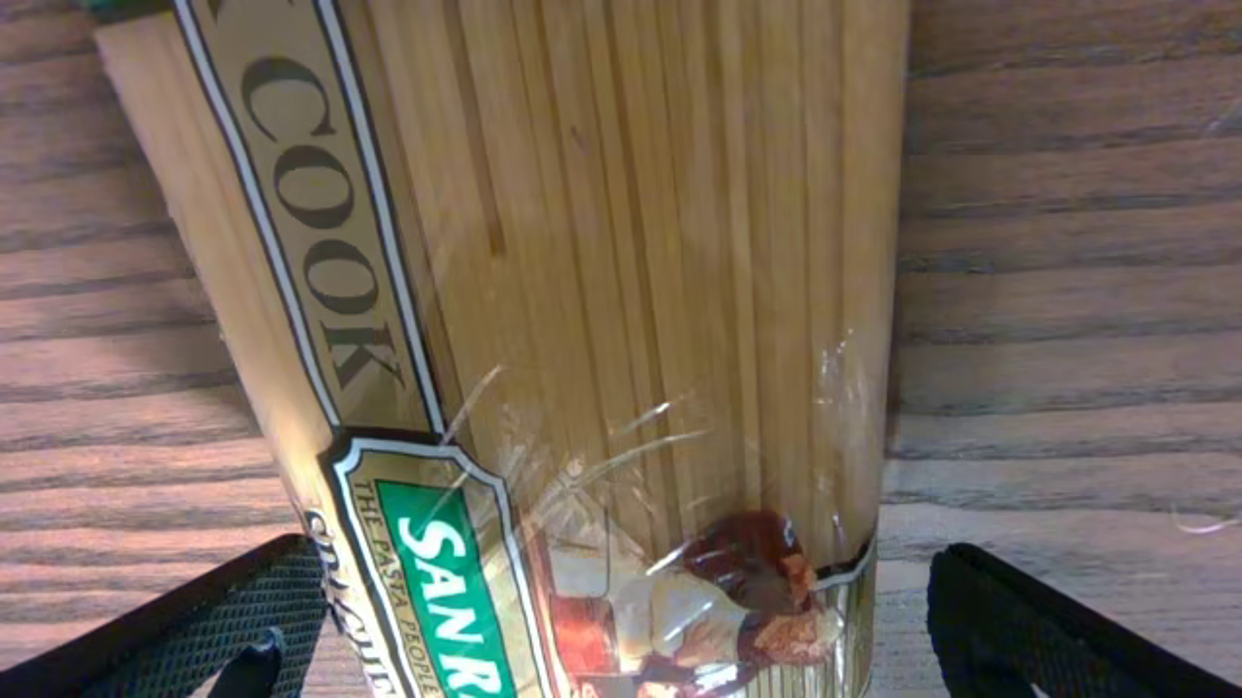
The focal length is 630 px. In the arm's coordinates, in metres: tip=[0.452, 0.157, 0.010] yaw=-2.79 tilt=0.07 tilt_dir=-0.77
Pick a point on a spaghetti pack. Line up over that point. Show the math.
Spaghetti pack: at (621, 291)
Spot straight below the gripper: (619, 573)
Offset right in the image ≈ 0.000 m
Offset up in the image ≈ 0.047 m
Image right, in the arm's axes = (cos(yaw), sin(yaw)) = (cos(-2.79), sin(-2.79)) = (-0.939, -0.344)
Image up, in the arm's axes = (-sin(yaw), cos(yaw)) = (0.344, -0.939)
Move = offset right * image right + offset up * image up = 0.000 * (-0.939, -0.344) + 0.047 * (0.344, -0.939) = (0.016, -0.044) m
Goal = tip + move = (0.452, 0.157) + (0.016, -0.044) = (0.468, 0.113) m
Length of the move = sqrt(0.016^2 + (-0.044)^2) = 0.047 m
Lined up before the move (within 0.02 m)? 0.047 >= 0.02, so no
